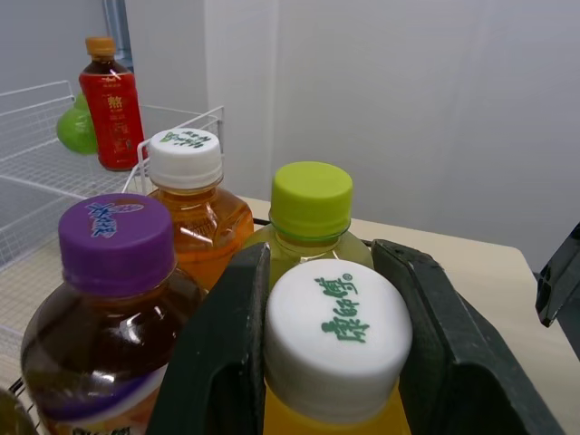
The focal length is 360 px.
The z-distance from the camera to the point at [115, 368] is 0.11 metres.
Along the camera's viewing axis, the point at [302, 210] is 0.11 metres out.
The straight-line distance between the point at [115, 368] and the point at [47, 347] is 0.02 metres.
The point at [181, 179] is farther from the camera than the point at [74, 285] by 0.05 metres.
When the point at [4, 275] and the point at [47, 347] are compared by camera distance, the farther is the point at [4, 275].
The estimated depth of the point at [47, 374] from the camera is 0.11 metres.
